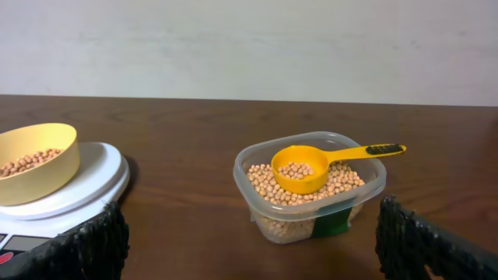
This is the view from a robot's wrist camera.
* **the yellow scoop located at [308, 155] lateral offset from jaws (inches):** right: 2.9
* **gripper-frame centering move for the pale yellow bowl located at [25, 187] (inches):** left: 9.0, then down: 3.2
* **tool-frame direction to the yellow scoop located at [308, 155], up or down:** down
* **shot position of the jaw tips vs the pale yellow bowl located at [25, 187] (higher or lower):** lower
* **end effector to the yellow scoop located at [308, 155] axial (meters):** 0.197
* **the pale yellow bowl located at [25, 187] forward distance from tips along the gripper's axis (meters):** 0.140
